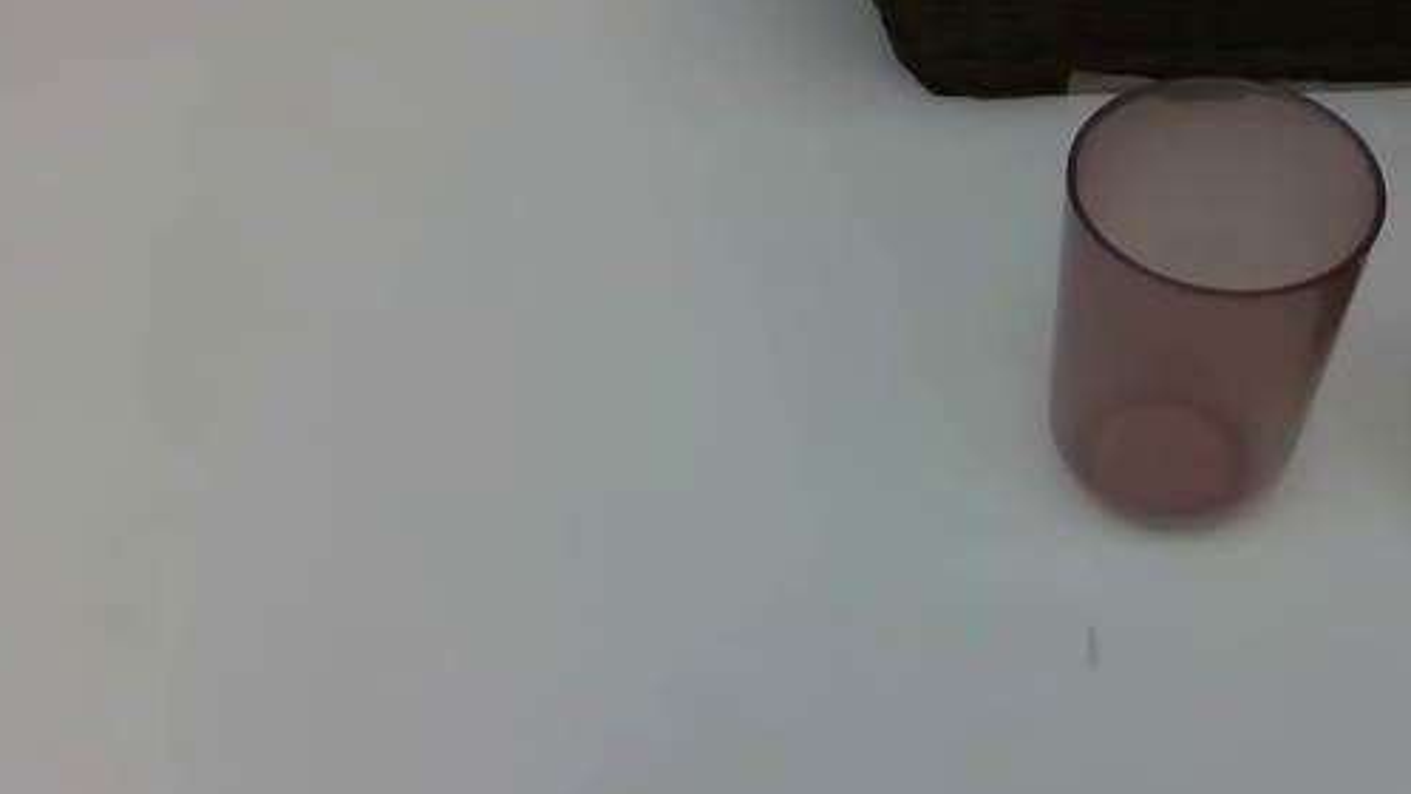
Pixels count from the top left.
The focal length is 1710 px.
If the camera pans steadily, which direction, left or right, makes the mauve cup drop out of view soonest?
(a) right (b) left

(b)

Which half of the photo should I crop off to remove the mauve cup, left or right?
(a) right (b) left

(a)

